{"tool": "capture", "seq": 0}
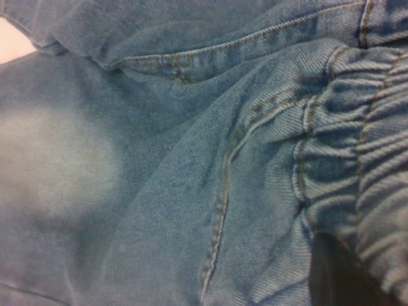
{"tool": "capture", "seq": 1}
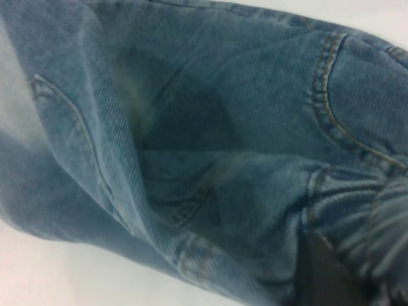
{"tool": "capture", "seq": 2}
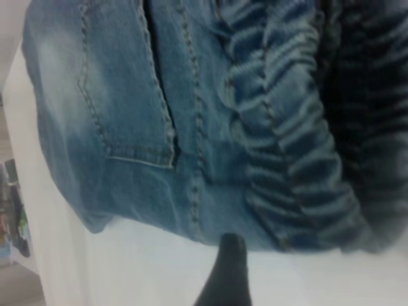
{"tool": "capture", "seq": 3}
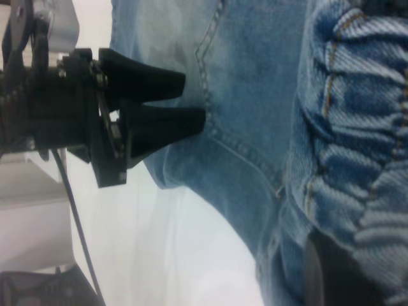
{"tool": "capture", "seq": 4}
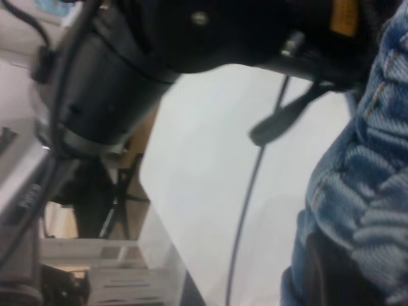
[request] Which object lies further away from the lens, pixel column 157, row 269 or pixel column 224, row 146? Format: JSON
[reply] {"answer": "pixel column 157, row 269"}
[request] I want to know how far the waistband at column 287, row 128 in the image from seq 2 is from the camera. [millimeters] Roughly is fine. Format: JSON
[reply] {"answer_mm": 113}
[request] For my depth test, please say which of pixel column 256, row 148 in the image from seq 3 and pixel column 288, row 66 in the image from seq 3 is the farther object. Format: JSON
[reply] {"answer": "pixel column 256, row 148 in the image from seq 3"}
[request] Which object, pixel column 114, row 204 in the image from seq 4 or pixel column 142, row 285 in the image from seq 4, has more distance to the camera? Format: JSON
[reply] {"answer": "pixel column 114, row 204 in the image from seq 4"}
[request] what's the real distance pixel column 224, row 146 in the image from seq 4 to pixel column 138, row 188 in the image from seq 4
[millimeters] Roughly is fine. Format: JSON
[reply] {"answer_mm": 2557}
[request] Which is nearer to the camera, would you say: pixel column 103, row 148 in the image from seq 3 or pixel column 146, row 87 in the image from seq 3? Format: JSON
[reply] {"answer": "pixel column 103, row 148 in the image from seq 3"}
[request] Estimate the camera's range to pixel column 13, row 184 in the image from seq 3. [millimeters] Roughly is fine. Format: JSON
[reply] {"answer_mm": 3636}
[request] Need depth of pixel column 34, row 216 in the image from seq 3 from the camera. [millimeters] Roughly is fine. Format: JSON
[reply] {"answer_mm": 3492}
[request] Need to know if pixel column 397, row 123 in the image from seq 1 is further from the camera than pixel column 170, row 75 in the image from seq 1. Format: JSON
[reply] {"answer": false}
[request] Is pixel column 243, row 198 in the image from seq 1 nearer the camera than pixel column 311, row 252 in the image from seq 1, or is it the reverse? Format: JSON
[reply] {"answer": "pixel column 311, row 252 in the image from seq 1"}
